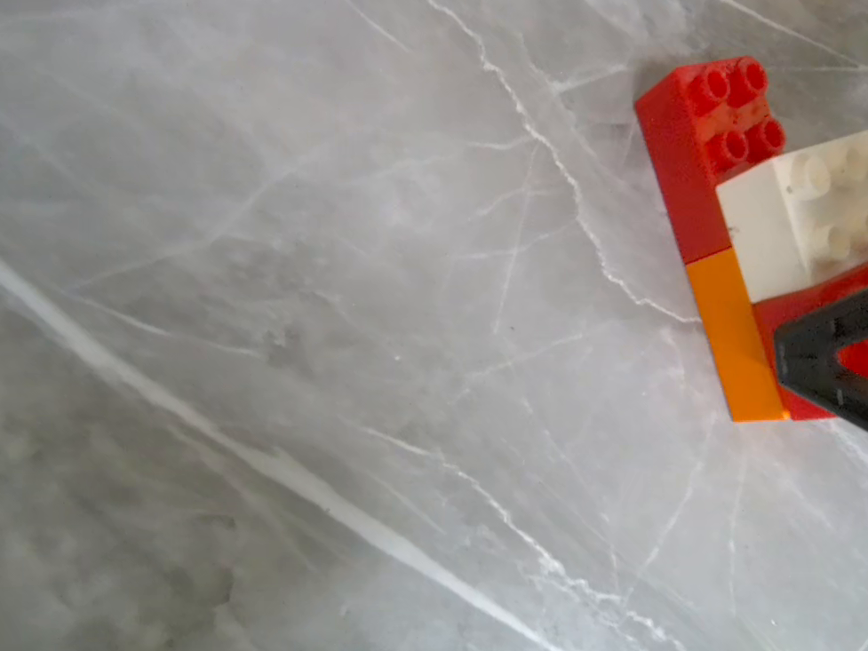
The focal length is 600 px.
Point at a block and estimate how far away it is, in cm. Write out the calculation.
Location: (840, 201)
Opposite edges: (816, 145), (852, 267)
Span in the image = sqrt((852 - 816)**2 + (267 - 145)**2) = 127 px
Physical span ~ 3.1 cm
Distance = focal length * physical span / span in the image = 600 * 3.1 / 127 = 14.6 cm
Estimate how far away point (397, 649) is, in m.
0.134
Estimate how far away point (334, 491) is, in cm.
13.1
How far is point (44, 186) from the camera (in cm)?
11.3
